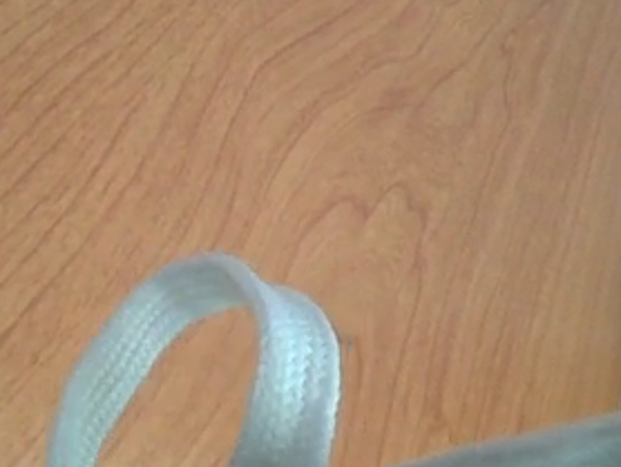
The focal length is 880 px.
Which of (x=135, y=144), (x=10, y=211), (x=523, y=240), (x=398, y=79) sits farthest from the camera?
(x=523, y=240)

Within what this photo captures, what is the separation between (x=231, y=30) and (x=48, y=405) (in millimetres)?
120

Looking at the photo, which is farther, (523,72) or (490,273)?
(523,72)

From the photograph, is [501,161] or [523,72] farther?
[523,72]

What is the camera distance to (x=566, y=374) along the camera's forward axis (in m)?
0.331

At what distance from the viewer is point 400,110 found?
0.297 m

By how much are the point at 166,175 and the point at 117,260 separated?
2.8cm

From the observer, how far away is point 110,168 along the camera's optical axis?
207 millimetres

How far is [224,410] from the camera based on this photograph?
21.3 centimetres

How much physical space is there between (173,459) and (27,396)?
0.126ft

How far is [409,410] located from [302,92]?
0.100 metres

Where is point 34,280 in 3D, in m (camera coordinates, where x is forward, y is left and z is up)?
(0.185, 0.059, -0.010)

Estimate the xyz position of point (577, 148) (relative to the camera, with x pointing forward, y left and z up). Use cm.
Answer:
(38.5, -11.6, 3.7)

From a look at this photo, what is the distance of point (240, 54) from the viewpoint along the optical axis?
24.8 cm

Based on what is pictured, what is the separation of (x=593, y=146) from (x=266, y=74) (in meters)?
0.200

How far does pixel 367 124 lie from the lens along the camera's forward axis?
28.2cm

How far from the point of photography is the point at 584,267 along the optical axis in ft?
1.189

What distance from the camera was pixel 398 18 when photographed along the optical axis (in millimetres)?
310

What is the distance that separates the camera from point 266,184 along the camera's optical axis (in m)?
0.243

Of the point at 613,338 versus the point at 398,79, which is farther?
the point at 613,338

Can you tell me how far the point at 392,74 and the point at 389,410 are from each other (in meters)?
0.114

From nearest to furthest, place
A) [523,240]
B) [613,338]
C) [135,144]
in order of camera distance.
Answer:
1. [135,144]
2. [523,240]
3. [613,338]

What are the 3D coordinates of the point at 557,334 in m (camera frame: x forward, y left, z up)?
(0.333, -0.093, -0.038)
